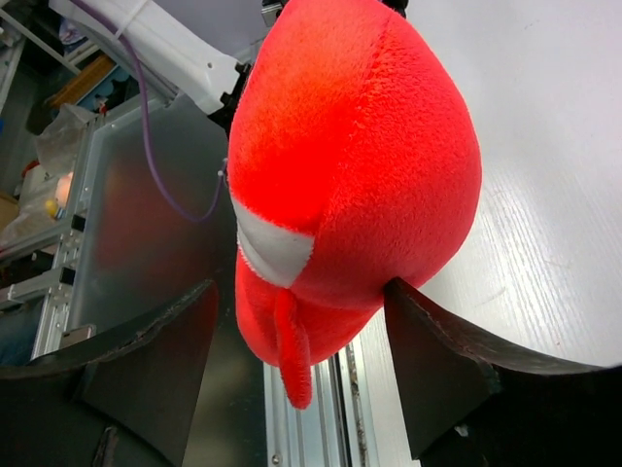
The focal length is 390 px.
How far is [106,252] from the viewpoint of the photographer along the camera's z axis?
713 mm

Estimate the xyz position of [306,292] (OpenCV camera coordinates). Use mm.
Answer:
(-2, 20, 136)

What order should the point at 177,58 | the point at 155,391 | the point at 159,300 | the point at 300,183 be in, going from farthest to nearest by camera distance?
1. the point at 159,300
2. the point at 177,58
3. the point at 300,183
4. the point at 155,391

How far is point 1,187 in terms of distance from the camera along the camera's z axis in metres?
1.997

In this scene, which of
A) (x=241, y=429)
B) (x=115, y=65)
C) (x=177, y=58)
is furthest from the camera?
(x=115, y=65)

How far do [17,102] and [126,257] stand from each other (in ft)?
7.013

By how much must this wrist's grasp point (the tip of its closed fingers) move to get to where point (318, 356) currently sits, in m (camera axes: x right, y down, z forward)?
(0.008, 0.032, 0.015)

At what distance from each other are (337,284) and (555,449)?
0.086m

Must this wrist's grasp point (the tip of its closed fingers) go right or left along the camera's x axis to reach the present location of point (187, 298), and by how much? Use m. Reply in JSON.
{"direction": "left", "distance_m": 0.034}

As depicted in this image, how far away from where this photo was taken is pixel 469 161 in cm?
12.3

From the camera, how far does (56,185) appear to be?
3.663 feet

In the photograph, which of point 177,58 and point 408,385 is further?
point 177,58

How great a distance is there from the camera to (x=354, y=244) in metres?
0.120

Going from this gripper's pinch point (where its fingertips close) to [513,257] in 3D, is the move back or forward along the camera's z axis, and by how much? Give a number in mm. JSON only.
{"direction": "forward", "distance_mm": 250}

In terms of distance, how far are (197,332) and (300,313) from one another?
0.133 feet

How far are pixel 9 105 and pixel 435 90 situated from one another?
270.6 centimetres

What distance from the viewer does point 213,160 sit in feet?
2.207

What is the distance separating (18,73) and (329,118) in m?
2.797

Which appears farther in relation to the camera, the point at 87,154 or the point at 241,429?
the point at 87,154

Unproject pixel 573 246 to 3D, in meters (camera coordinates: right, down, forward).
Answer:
(0.259, 0.010, 0.378)

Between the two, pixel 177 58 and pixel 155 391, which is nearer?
pixel 155 391

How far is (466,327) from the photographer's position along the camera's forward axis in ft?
0.303

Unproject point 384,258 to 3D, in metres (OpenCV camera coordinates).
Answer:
(0.023, 0.007, 0.126)

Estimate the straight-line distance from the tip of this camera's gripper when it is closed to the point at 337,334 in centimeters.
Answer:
2.8

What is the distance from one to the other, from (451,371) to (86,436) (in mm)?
67

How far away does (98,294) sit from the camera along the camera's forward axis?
0.677 metres

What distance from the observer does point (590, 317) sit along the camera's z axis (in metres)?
0.351
